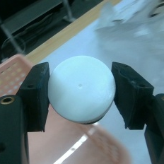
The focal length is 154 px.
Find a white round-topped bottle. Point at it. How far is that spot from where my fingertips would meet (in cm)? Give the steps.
Where the fingertips would meet: pixel (79, 78), depth ~ 10.8 cm
White round-topped bottle: pixel (82, 88), depth ~ 9.7 cm
Forward = object depth - fingertip depth = 9.7 - 10.8 = -1.1 cm
Right of the fingertips ~ 0.2 cm
Down from the fingertips ~ 0.7 cm
Straight-line distance = sqrt(forward**2 + right**2 + down**2) = sqrt((-1.1)**2 + 0.2**2 + 0.7**2) = 1.3 cm
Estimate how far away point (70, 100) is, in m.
0.096
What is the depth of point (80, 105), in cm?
9.4
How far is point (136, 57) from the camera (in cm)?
33.8
